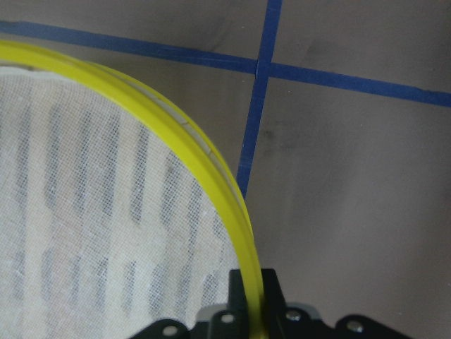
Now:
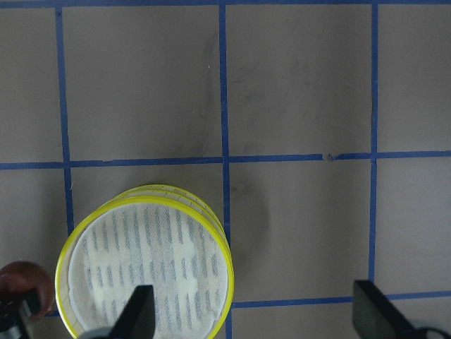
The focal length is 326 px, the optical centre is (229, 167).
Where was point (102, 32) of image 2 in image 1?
out of view
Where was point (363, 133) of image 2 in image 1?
out of view
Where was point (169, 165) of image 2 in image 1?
[141, 58]
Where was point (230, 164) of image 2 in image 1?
[271, 80]
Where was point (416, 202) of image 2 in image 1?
out of view
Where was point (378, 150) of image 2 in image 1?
out of view
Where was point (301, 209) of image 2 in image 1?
[390, 198]
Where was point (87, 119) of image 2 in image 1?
out of view
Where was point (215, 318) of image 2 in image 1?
out of view
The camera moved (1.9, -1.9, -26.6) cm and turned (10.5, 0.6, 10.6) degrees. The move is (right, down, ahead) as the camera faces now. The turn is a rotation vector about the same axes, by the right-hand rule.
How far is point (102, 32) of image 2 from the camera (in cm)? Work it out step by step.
Match in image 1: out of view, so can't triangulate
Estimated depth: about 48.6 cm
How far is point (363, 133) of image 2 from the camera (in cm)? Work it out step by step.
Match in image 1: out of view, so can't triangulate
Estimated depth: about 51.9 cm
